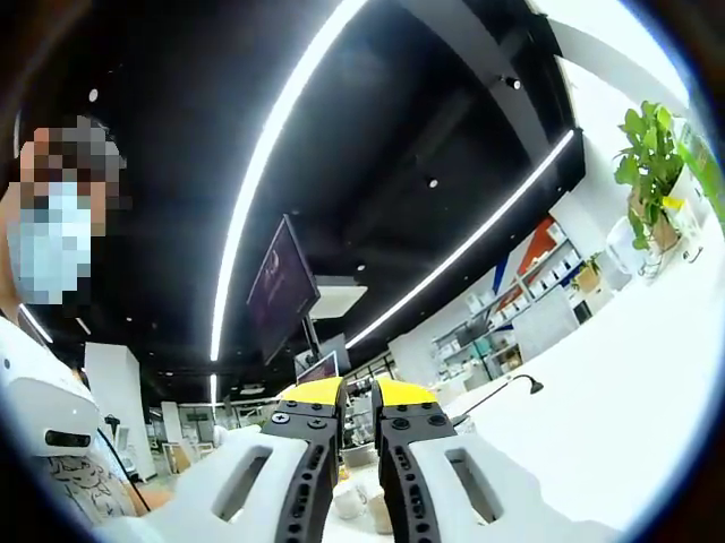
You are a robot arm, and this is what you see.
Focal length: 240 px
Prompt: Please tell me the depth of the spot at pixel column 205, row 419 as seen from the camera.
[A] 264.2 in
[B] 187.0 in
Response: [B]

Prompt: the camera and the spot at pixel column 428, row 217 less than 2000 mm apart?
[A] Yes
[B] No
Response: [B]

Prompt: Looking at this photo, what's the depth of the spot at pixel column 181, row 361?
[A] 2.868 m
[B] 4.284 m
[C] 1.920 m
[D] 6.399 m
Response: [B]

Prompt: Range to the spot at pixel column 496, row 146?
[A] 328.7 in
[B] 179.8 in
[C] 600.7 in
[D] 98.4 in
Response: [D]

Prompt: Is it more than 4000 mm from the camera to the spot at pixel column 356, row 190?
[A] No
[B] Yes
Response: [A]

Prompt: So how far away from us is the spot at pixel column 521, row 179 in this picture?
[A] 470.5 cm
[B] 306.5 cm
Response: [B]

